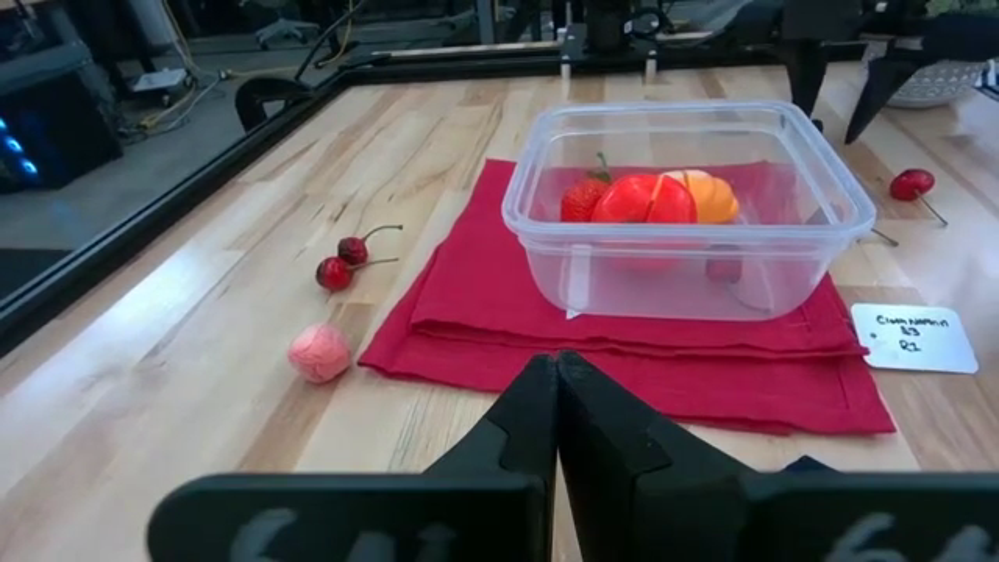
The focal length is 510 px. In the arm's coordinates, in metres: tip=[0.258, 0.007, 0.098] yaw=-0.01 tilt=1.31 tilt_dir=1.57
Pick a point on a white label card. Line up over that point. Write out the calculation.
White label card: pixel (913, 336)
Going straight down, the gripper lands: below the image
Gap right in the image ≈ 0.194 m
Gap up in the image ≈ 0.118 m
Image right, in the arm's axes = (cos(yaw), sin(yaw)) = (cos(-0.01), sin(-0.01)) = (1.000, -0.010)
Image up, in the arm's axes = (-sin(yaw), cos(yaw)) = (0.010, 1.000)
Move = gap right · image right + gap up · image up = 0.194 · (1.000, -0.010) + 0.118 · (0.010, 1.000) = (0.195, 0.116) m
Target = tip + move = (0.258, 0.007) + (0.195, 0.116) = (0.453, 0.123) m
Distance to move = √(0.195² + 0.116²) = 0.227 m
Already lined up (within 0.02 m)? 0.227 ≥ 0.02, so no
